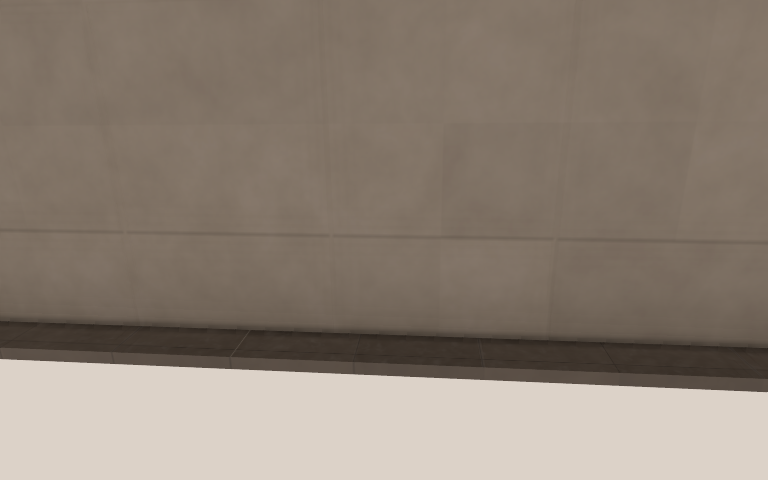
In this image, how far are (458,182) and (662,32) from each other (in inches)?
29.83

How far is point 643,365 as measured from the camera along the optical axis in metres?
1.658

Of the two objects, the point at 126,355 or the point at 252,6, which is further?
the point at 126,355

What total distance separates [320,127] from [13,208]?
125.5 centimetres

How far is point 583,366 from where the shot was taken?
5.436ft

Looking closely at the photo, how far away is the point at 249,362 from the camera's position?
174.4 centimetres

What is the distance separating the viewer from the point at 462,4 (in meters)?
1.502

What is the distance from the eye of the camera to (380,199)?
1718mm

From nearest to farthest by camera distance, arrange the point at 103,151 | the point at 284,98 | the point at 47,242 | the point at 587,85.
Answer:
the point at 587,85
the point at 284,98
the point at 103,151
the point at 47,242

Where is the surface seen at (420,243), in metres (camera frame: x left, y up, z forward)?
(-0.132, -0.013, 1.754)

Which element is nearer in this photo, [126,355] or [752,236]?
[752,236]

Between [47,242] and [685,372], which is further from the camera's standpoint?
[47,242]

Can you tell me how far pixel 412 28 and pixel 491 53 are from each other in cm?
26.3

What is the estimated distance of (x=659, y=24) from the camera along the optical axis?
4.817 ft

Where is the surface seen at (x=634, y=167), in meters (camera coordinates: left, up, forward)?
(-0.828, 0.240, 1.603)

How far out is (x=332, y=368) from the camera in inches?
67.65

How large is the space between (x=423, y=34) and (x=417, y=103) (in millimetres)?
212

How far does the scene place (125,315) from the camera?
1.968m

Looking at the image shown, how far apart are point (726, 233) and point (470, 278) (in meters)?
0.868

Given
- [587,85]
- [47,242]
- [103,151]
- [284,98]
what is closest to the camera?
[587,85]

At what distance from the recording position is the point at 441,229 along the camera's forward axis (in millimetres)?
1731

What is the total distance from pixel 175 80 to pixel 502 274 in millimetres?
1330

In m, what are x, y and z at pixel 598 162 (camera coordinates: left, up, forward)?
(-0.712, 0.257, 1.609)
